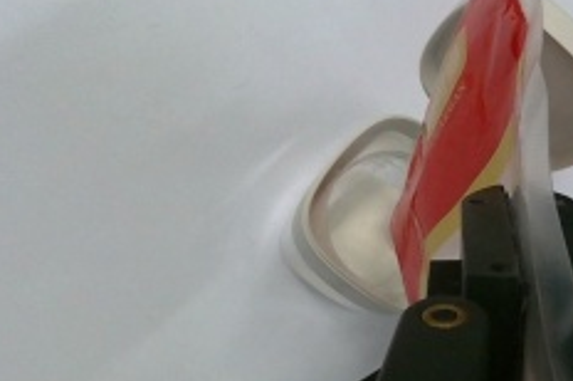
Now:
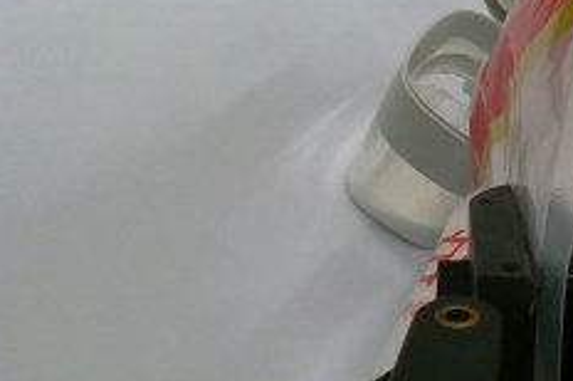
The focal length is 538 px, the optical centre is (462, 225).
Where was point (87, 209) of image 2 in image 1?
[7, 281]
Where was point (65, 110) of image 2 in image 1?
out of view
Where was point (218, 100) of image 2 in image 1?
[147, 147]
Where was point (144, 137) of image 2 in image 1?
[66, 196]
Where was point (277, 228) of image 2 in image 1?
[206, 293]
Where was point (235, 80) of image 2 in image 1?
[168, 120]
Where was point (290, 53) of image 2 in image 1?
[231, 82]
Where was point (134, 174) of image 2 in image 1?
[56, 240]
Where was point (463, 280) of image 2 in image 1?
on the gripper
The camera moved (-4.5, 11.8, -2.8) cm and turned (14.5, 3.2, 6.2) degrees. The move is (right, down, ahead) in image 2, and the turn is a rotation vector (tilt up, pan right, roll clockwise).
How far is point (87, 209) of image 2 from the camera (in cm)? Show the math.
Same point in image 1: (7, 281)
Lens distortion: small
With the camera's turn undone = (7, 281) rotated by (-14.5, -3.2, -6.2) degrees = (-68, 491)
Parallax in y = 491 - 209 = 282 px
Pixels from centre = 491 - 225 = 266 px
Depth = (focal length * move down - pixels from centre * move ahead) / parallax = (538 * 11.8 - 266 * (-2.8)) / 282 = (6348.4 - (-744.8)) / 282 = 7093.2 / 282 = 25.2 cm
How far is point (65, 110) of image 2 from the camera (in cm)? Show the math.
Same point in image 1: out of view, so can't triangulate
Depth ~ 26.2 cm
